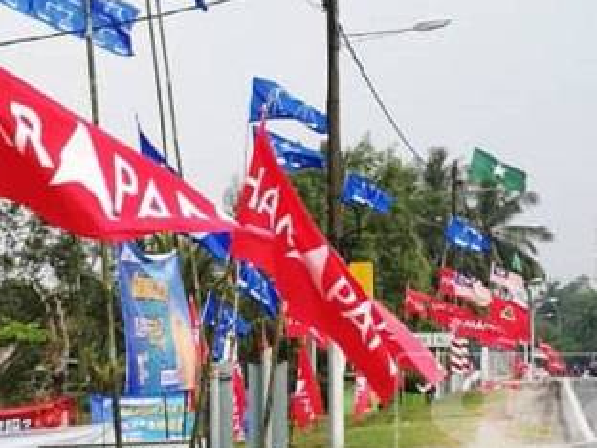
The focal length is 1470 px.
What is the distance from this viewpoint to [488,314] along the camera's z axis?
4655cm

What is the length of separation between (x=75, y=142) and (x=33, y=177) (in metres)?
0.27

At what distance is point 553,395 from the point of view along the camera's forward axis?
4243 centimetres

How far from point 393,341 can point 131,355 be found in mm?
1596

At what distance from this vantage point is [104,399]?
23590 millimetres

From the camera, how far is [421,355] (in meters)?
9.11

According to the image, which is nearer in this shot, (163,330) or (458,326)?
(163,330)

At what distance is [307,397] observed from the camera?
29.8 meters

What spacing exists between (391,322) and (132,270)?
1.61 metres

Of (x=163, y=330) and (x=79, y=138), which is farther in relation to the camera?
(x=163, y=330)

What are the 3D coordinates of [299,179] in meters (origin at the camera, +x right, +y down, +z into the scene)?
(0.04, -1.68, 55.10)

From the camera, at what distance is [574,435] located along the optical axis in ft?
87.6

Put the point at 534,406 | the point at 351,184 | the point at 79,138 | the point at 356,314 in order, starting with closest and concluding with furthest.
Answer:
the point at 79,138 < the point at 356,314 < the point at 351,184 < the point at 534,406

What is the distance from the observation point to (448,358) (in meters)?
41.6

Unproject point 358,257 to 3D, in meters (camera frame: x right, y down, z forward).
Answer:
(2.07, 1.15, 50.70)

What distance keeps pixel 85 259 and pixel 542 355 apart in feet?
113

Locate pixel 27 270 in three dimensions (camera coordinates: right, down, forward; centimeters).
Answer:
(-1060, 183, 5786)

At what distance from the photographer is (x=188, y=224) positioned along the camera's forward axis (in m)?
5.79

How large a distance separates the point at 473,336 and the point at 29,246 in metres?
21.7

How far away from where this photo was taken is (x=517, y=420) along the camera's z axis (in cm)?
3141

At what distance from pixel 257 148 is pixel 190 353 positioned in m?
1.69

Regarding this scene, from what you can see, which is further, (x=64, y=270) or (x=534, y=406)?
(x=64, y=270)

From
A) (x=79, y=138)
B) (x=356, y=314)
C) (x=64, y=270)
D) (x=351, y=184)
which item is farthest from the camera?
(x=64, y=270)
